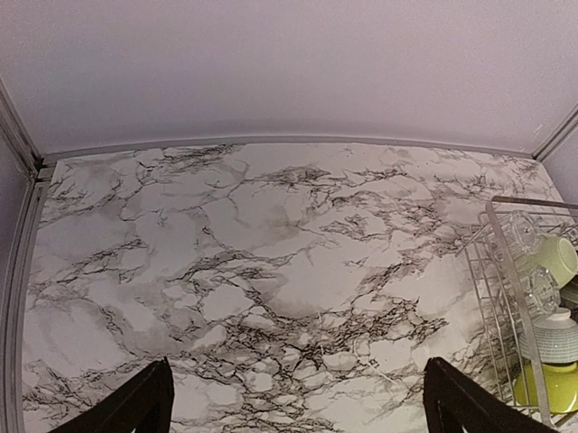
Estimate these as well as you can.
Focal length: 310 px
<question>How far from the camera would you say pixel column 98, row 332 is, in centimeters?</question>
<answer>28.1 centimeters.</answer>
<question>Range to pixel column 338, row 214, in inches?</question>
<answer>16.6 inches.</answer>
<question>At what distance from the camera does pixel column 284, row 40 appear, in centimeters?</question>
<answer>34.8 centimeters.</answer>
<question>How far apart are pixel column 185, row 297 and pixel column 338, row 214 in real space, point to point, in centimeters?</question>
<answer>22.9 centimeters.</answer>
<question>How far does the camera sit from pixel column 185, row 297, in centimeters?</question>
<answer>32.5 centimeters.</answer>
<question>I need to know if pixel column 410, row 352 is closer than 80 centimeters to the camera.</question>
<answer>Yes.</answer>
